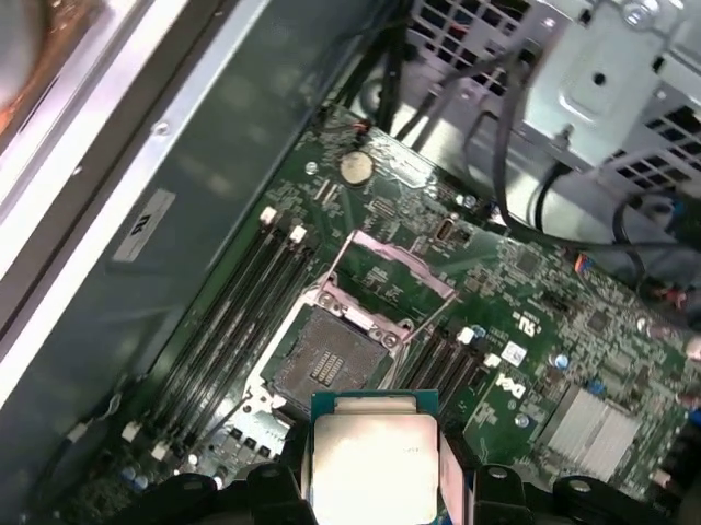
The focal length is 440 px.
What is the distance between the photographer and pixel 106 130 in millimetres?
117

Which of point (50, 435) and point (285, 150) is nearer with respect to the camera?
point (50, 435)

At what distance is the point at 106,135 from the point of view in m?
0.117

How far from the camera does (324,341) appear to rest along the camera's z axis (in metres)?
0.265

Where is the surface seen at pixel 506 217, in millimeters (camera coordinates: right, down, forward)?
(92, -30, 254)

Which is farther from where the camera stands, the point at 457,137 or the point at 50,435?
the point at 457,137

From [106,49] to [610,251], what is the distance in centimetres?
34.8

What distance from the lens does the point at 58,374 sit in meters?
0.150

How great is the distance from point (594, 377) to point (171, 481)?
26.0 cm

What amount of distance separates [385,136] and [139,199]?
0.184m

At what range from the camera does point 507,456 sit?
269 mm

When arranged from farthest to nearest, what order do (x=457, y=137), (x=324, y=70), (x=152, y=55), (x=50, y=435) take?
(x=457, y=137), (x=324, y=70), (x=50, y=435), (x=152, y=55)

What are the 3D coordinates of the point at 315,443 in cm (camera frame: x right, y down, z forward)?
(-1.1, 6.0, 14.8)

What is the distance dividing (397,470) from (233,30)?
147 mm

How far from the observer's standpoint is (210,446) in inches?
10.37

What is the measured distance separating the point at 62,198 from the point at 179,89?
4.3cm

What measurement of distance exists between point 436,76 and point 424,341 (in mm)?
177

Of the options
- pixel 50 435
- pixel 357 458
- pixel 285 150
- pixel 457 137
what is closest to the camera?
pixel 357 458

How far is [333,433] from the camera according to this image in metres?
0.148

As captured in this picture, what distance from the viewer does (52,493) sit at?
224mm

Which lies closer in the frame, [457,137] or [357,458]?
[357,458]

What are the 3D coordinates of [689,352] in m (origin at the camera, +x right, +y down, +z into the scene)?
(0.217, 0.054, 0.273)

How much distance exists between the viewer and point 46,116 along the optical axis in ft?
0.930
